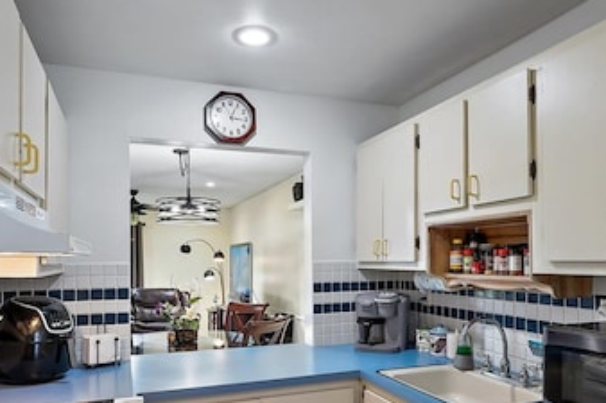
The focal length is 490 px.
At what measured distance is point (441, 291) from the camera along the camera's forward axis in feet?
8.30

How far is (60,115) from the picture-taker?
2.14 m

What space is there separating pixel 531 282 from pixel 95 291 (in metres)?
1.92

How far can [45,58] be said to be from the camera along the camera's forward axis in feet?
7.73

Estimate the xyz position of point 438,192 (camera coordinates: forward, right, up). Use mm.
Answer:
(2149, 588, 28)

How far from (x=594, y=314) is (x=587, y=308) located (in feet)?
0.11

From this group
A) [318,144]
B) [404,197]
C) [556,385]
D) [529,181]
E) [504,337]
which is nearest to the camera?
[556,385]

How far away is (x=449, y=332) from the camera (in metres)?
2.38

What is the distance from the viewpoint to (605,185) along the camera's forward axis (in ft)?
4.64

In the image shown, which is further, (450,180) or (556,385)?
(450,180)

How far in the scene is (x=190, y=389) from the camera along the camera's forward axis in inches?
72.9

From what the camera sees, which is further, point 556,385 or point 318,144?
point 318,144

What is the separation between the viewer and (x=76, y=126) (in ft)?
7.95

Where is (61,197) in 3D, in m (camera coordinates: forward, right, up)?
(2.13, -1.04, 0.00)

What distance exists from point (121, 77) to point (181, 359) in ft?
4.71

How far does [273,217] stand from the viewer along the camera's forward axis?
6517mm

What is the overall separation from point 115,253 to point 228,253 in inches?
271

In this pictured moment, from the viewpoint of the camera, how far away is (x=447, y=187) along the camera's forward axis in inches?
82.3

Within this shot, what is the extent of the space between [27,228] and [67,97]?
1.61m

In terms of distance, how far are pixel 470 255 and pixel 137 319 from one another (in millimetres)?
4307

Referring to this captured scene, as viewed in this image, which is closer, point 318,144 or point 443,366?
point 443,366

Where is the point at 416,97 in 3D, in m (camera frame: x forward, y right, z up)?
(2.91, 0.65, 0.58)

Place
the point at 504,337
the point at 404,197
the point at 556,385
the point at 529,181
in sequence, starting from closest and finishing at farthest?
1. the point at 556,385
2. the point at 529,181
3. the point at 504,337
4. the point at 404,197
